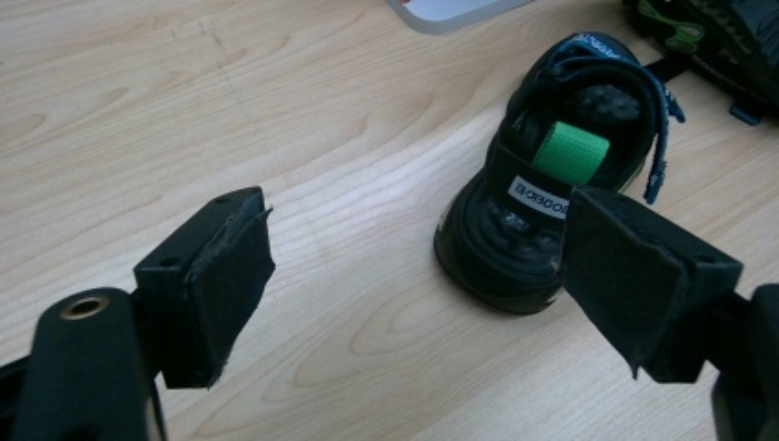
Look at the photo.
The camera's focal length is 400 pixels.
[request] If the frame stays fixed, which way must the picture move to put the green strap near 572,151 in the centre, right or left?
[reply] left
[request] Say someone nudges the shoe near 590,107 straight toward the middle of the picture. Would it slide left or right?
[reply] left
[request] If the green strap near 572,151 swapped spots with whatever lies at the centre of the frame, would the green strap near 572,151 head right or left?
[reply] left
